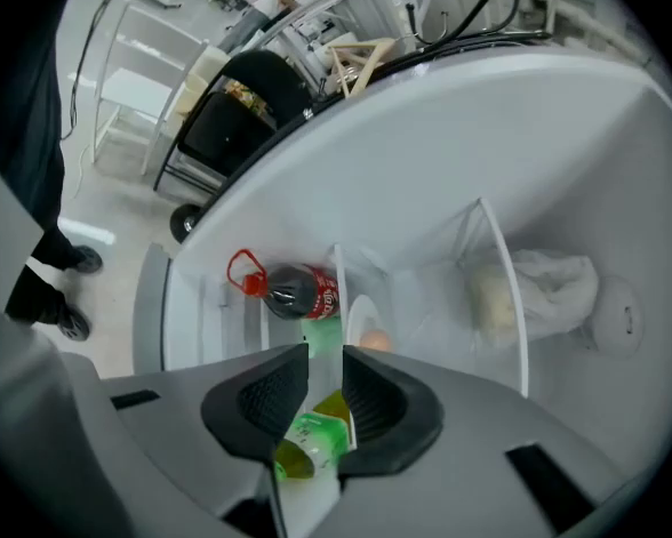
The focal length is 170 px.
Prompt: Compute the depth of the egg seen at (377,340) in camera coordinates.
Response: Roughly 22.9 centimetres.

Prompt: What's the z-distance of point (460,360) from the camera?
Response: Point (460,360) sits about 35.7 centimetres away.

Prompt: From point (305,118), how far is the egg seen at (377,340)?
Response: roughly 62.4 centimetres

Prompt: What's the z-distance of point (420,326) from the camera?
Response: It's about 42.6 centimetres away.

